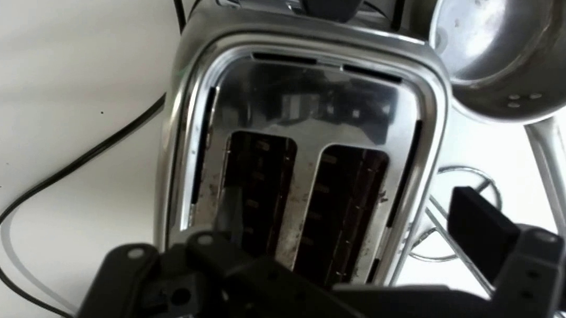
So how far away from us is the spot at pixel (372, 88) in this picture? 18.8 centimeters
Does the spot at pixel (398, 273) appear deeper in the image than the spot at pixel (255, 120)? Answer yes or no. yes
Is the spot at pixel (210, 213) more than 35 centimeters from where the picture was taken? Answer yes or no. no
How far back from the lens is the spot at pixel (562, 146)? 33.3 centimeters
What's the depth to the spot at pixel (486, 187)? 43.8 centimeters
